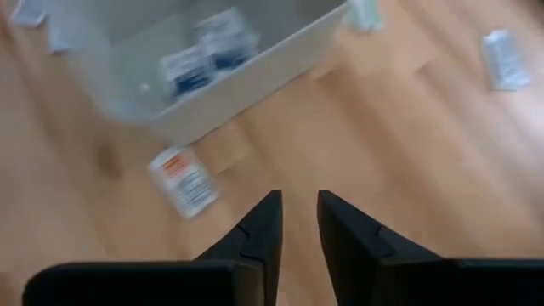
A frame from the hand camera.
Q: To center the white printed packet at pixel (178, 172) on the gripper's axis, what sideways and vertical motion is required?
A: Move 3.7 in to the left and 1.6 in down.
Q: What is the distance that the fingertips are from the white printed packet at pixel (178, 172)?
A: My estimate: 6.0 in.
